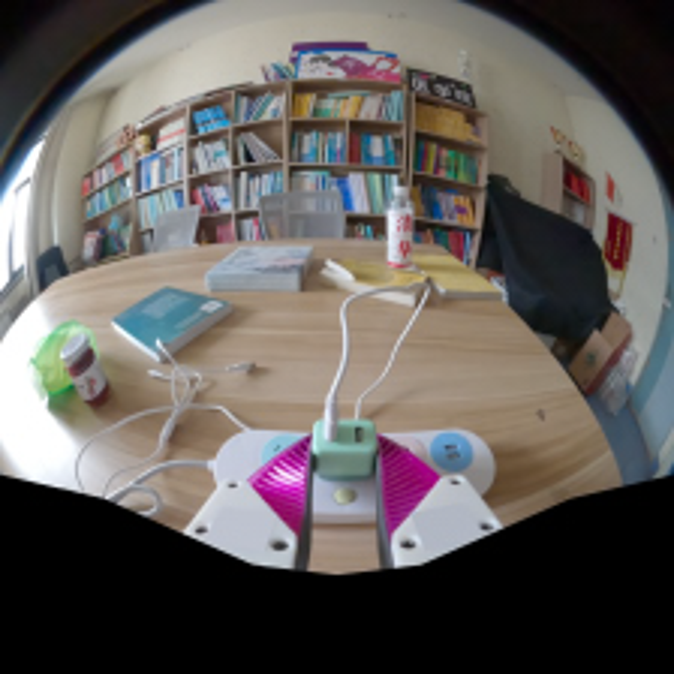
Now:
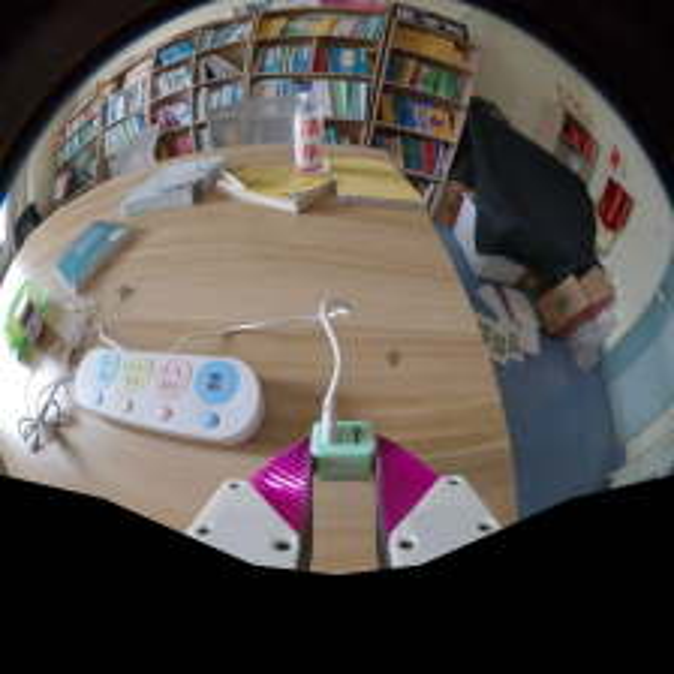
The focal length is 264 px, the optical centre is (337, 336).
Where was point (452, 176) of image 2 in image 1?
[480, 263]
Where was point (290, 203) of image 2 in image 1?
[407, 296]
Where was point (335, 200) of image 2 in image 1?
[435, 295]
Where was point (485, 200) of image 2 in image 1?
[514, 280]
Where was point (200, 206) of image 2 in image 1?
[305, 293]
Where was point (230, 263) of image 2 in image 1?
[379, 350]
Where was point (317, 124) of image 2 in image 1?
[410, 221]
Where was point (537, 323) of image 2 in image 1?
[574, 385]
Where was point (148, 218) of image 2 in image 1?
[244, 297]
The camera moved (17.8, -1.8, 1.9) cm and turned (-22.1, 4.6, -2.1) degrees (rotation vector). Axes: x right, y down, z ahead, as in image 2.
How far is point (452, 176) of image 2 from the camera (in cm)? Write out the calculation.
Same point in image 1: (480, 263)
Lens distortion: too large to triangulate
Depth by eye: about 150.0 cm
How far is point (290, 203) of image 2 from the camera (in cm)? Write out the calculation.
Same point in image 1: (407, 296)
Lens distortion: too large to triangulate
Depth by eye: about 39.6 cm
